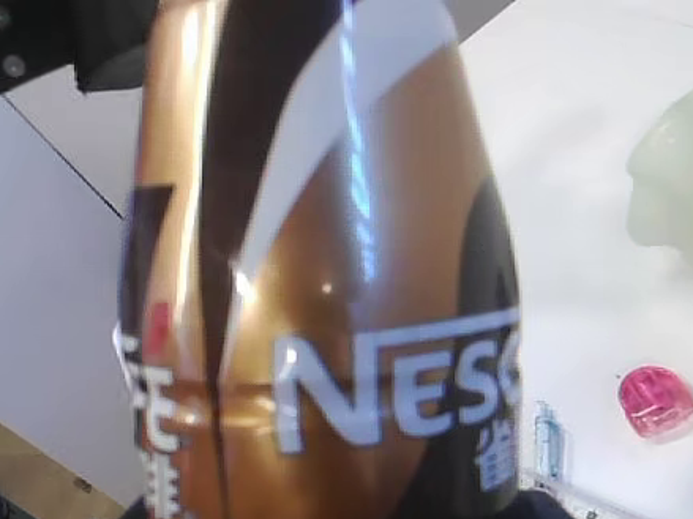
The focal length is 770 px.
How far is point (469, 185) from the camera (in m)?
0.089
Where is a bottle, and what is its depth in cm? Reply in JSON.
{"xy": [321, 300], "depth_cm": 8.4}
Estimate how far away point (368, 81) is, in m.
0.083
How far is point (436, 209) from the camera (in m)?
0.087
